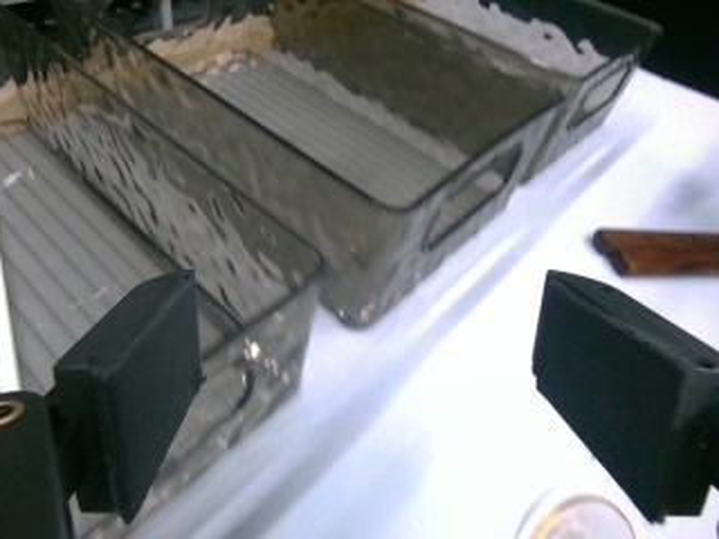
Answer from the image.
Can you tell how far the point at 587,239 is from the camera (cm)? Roughly 31.4 centimeters.
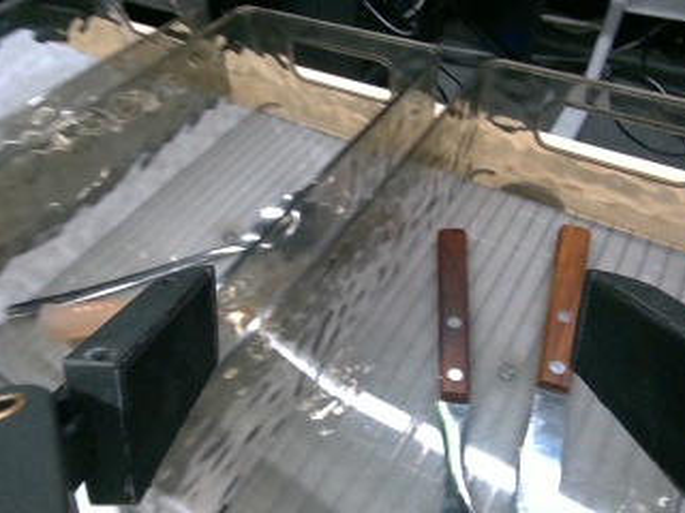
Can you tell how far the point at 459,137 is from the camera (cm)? Roughly 25.9 centimeters.
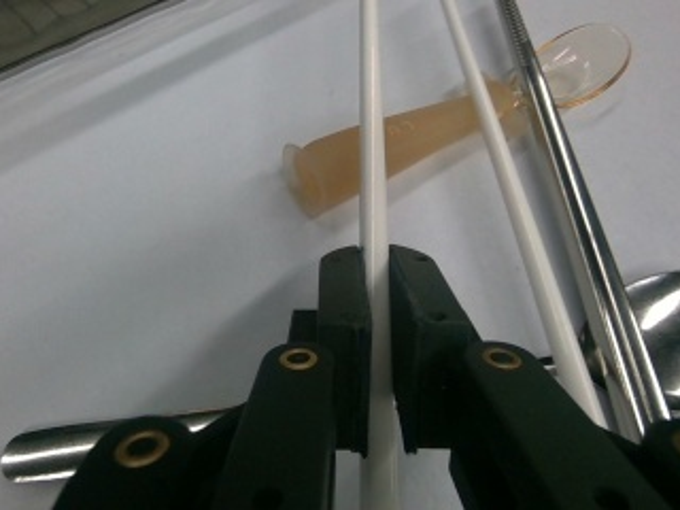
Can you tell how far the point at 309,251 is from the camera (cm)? Roughly 13.0 centimeters.
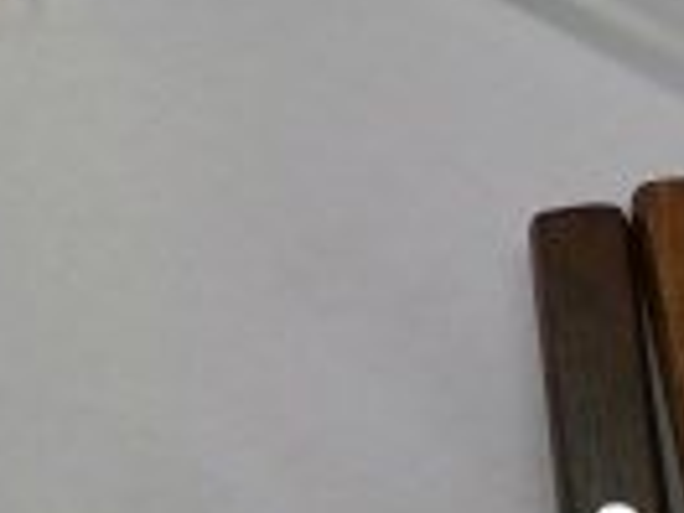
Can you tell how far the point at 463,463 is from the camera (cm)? Roughly 16.2 centimeters.
